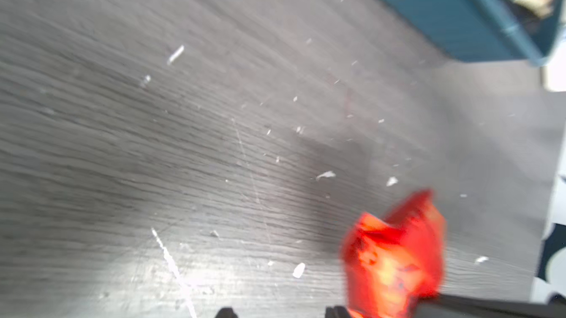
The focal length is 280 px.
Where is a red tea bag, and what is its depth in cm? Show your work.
Position in the image: (392, 248)
Edges: (346, 278), (441, 282)
Apparent size = √((441 - 346)² + (282 - 278)²) = 95 px
Physical size ≈ 4.9 cm
Distance from the camera = focal length · physical size / apparent size = 280 · 4.9 / 95 = 14.4 cm
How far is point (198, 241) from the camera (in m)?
0.14
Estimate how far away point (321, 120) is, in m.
0.18
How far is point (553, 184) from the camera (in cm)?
53.2
